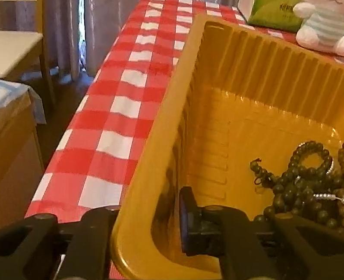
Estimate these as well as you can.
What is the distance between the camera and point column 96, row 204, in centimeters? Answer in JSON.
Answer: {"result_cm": 22.2}
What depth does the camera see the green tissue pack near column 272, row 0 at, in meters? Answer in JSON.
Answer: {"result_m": 0.508}
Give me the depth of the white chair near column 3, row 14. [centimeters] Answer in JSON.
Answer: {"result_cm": 146.8}
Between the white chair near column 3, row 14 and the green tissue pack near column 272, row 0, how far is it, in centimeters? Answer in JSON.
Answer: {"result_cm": 150.6}
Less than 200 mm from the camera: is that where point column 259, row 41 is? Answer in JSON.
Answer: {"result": false}
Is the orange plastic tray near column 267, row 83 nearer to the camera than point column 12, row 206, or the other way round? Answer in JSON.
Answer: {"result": "orange plastic tray near column 267, row 83"}
